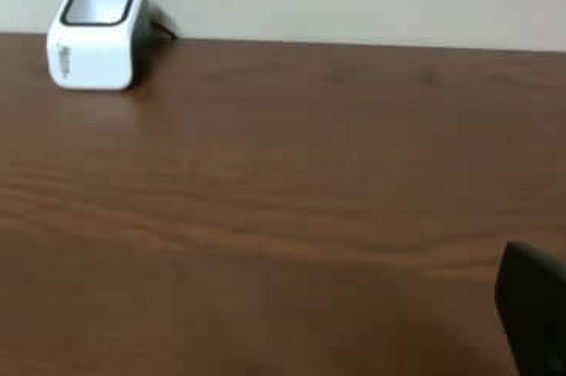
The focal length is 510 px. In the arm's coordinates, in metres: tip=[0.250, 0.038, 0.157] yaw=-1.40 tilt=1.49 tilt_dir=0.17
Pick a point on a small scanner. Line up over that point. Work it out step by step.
Small scanner: pixel (101, 34)
Where the gripper would land: below the image
Error right in the image ≈ -0.129 m
Error up in the image ≈ 0.395 m
Image right, in the arm's axes = (cos(yaw), sin(yaw)) = (cos(-1.40), sin(-1.40)) = (0.170, -0.985)
Image up, in the arm's axes = (-sin(yaw), cos(yaw)) = (0.985, 0.170)
Move = error right × image right + error up × image up = -0.129 × (0.170, -0.985) + 0.395 × (0.985, 0.170) = (0.367, 0.194) m
Target = tip + move = (0.250, 0.038) + (0.367, 0.194) = (0.617, 0.232) m
Length of the move = √(0.367² + 0.194²) = 0.415 m
Lined up already (within 0.02 m)? 0.415 ≥ 0.02, so no
